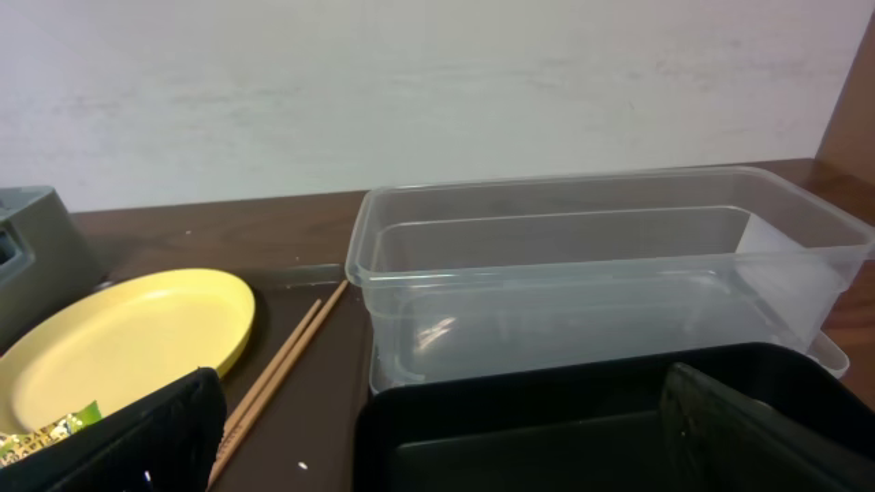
In the picture, would the black tray at (554, 429) be moved right or left to get to the yellow plate at (159, 327)?
Left.
To widen the gap from the black tray at (554, 429), which vertical direction should the gripper move in the picture?
Up.
Up or down in the image: which way must the black tray at (554, 429) move to reach the yellow plate at (159, 327)?
Up.
